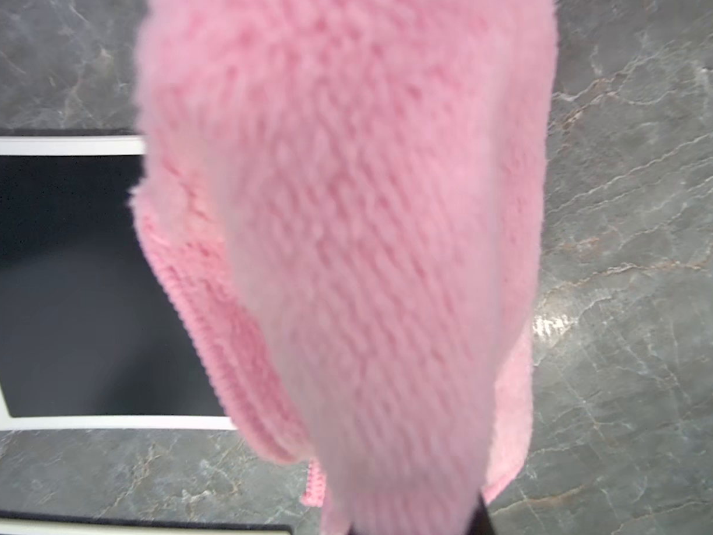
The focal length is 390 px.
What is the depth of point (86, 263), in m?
0.205
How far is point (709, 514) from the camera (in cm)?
21.8
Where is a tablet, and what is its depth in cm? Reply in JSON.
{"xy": [72, 347], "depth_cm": 21.4}
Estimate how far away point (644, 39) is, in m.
0.172
